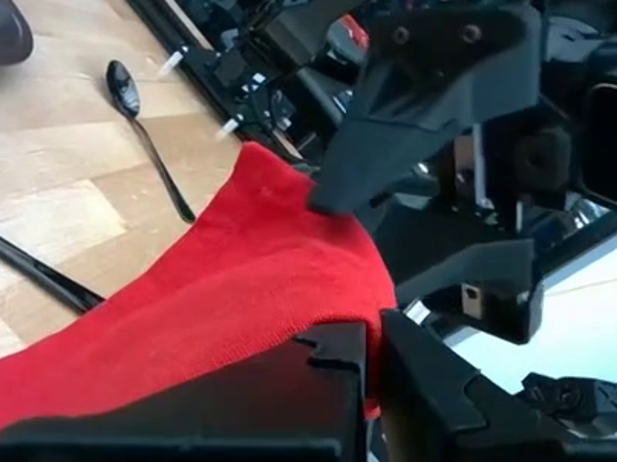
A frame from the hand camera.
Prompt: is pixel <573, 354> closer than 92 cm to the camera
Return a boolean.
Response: false

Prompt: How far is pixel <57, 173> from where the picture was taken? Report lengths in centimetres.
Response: about 34.0 cm

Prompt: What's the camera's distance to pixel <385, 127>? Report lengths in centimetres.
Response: about 16.0 cm

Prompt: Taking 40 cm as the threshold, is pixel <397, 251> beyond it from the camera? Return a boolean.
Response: false

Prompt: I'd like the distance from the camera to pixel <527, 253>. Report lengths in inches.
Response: about 7.7 in

